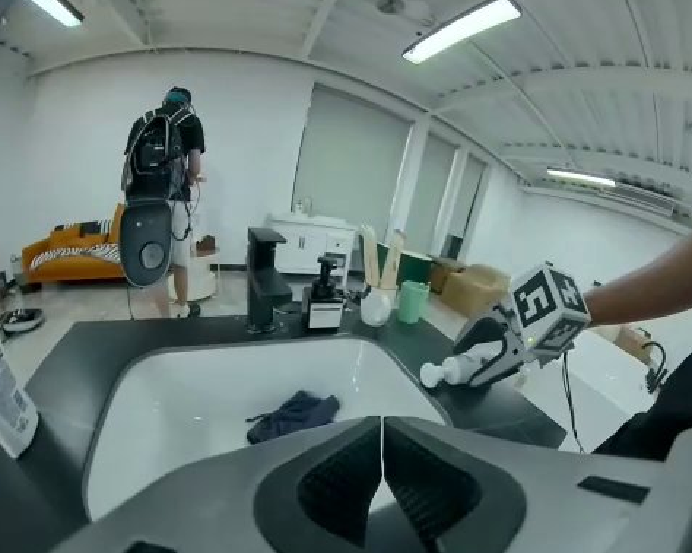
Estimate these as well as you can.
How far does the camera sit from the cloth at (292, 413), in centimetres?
34.9 cm
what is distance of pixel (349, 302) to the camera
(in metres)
2.169 m
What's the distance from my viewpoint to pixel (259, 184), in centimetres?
260.8 cm
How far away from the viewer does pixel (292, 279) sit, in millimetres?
2823 mm
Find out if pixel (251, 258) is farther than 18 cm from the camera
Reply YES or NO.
YES
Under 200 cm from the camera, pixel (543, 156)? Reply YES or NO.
NO
